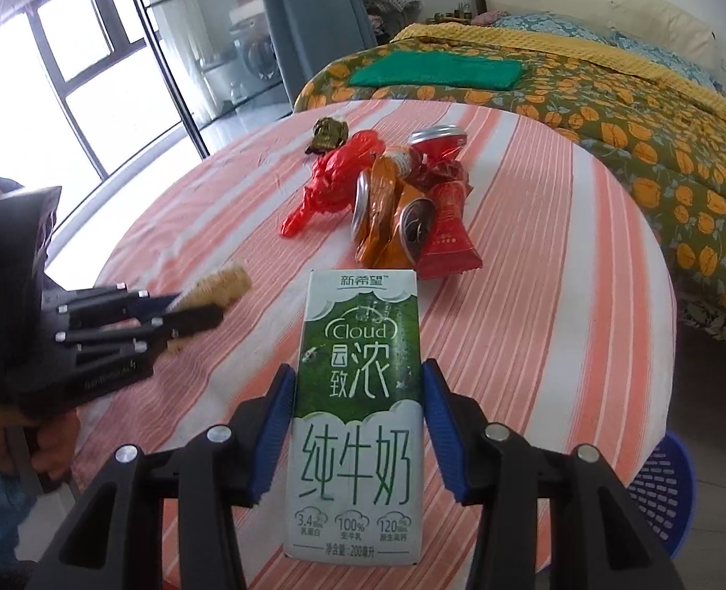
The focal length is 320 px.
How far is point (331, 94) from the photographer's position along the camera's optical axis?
0.575 metres

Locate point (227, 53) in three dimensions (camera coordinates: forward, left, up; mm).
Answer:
(2068, 1194, 2166)

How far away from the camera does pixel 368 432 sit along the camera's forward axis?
10.0 cm

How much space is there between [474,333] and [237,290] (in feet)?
0.513

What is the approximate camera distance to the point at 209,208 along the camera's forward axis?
1.194ft

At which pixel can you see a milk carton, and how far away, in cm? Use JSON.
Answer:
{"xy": [357, 410], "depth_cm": 10.5}

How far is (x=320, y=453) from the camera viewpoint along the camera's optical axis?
9.7cm

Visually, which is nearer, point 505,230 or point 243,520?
point 243,520

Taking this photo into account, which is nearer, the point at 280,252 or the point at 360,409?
the point at 360,409

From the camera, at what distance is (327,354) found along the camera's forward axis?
4.58 inches

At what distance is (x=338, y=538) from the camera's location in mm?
81

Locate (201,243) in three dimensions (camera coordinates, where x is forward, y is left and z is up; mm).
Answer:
(315, 177, 56)

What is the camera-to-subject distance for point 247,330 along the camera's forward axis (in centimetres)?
22.7

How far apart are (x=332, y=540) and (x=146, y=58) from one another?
12.217ft

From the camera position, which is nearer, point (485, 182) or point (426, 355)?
point (426, 355)

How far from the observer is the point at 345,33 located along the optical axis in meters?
1.449

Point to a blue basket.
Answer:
(668,493)

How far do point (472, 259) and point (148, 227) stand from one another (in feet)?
1.394

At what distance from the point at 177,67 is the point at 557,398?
3.499 m
